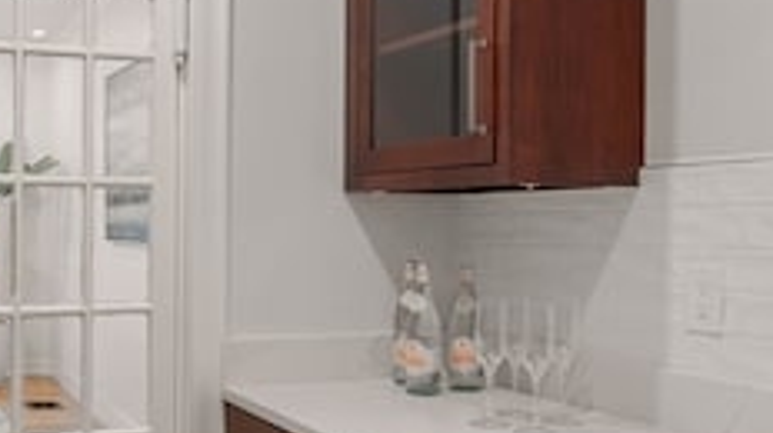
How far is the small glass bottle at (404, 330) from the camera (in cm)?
240.2
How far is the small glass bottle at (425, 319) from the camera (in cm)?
233.4
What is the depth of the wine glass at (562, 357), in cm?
213.9
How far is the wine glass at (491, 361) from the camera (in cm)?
229.5
